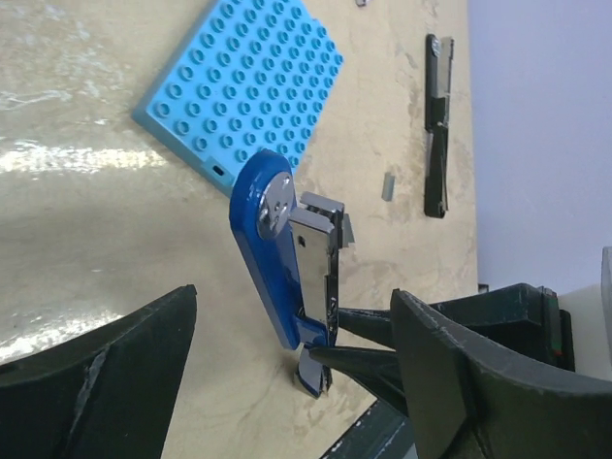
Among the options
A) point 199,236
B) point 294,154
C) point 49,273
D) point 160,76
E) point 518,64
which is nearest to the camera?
point 49,273

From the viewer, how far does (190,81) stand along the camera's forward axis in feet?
0.815

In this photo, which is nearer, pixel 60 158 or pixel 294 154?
pixel 60 158

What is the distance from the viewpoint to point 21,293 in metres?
0.196

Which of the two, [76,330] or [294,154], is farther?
[294,154]

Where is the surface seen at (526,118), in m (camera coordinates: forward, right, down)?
(0.737, 0.437, -0.220)

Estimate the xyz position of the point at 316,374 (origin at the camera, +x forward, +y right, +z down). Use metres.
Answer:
(0.328, 0.009, 0.126)

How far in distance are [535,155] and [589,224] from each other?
0.537ft

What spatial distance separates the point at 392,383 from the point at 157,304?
16.1cm

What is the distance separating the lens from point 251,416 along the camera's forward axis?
0.318m

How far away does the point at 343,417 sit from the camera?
424 mm

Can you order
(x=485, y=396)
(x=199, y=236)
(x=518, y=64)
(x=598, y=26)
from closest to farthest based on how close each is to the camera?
1. (x=485, y=396)
2. (x=199, y=236)
3. (x=598, y=26)
4. (x=518, y=64)

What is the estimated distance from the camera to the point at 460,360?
82 mm

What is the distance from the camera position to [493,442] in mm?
67

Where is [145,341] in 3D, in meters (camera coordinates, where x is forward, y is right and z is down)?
(0.102, -0.043, 0.030)

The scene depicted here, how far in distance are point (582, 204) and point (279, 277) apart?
0.755 m

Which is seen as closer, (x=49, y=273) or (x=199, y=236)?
(x=49, y=273)

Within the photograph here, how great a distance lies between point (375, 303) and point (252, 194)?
374 millimetres

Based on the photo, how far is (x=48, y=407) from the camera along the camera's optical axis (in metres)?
0.064

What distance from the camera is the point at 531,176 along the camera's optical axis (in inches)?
29.45

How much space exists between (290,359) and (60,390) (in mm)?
304

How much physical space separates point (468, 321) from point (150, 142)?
0.221 metres

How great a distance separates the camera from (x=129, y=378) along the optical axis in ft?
0.304
